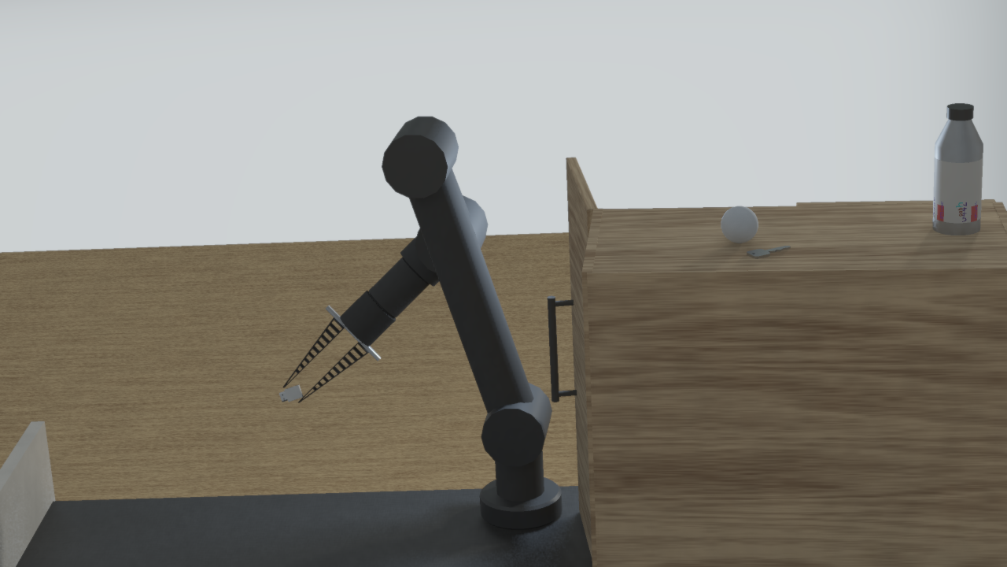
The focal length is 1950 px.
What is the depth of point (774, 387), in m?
2.19
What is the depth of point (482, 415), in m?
5.47
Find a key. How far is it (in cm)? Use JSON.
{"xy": [765, 253], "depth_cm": 219.5}
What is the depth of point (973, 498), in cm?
221.4
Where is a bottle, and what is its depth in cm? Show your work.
Location: (958, 174)
Endpoints: (956, 235), (960, 103)
Span in pixels = sqrt((960 - 956)**2 + (235 - 103)**2) = 132 px
Real span ~ 15.1 cm
Depth = focal length * real span / span in pixels = 1950 * 15.1 / 132 = 223.1 cm
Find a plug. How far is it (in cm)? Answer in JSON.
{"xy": [291, 394], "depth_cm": 278.0}
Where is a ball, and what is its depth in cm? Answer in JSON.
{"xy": [739, 224], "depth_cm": 221.7}
